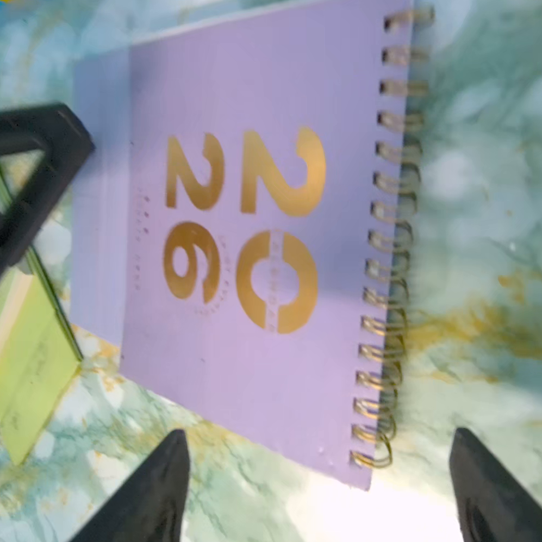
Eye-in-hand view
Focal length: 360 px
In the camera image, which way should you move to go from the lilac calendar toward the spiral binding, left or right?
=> right
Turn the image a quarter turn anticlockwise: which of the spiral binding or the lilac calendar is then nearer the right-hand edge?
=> the spiral binding
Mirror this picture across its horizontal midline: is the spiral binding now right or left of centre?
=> right
